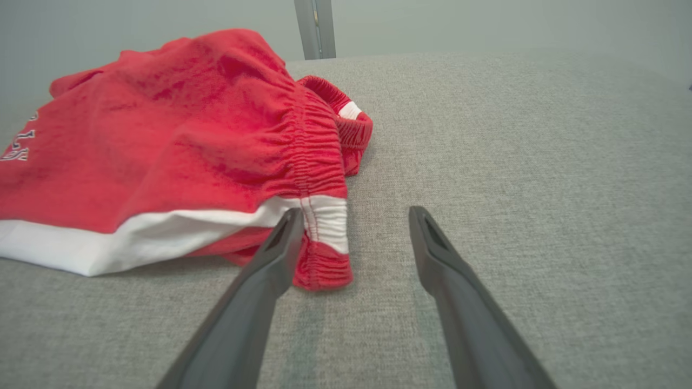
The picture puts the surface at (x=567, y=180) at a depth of 158 millimeters.
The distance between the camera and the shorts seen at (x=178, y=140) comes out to 110 millimeters.
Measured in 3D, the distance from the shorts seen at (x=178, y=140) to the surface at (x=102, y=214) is 81 millimeters.
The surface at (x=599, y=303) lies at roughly 112 millimeters from the camera.
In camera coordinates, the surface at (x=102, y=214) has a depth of 144 millimeters.
